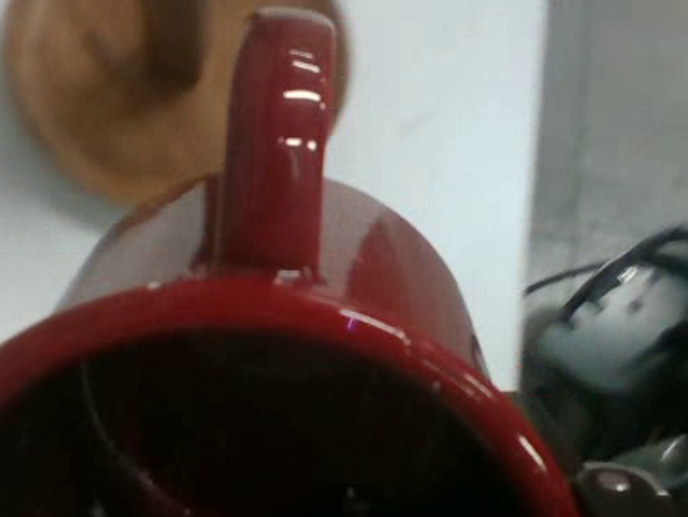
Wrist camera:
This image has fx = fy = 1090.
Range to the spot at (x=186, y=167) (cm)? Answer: About 46.6 cm
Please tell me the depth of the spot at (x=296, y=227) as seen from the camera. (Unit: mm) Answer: About 121 mm
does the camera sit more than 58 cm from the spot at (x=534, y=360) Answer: Yes
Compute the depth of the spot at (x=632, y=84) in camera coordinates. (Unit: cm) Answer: About 121.7 cm
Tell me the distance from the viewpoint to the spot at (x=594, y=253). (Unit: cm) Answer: About 115.9 cm
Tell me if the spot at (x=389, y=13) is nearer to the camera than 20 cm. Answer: No
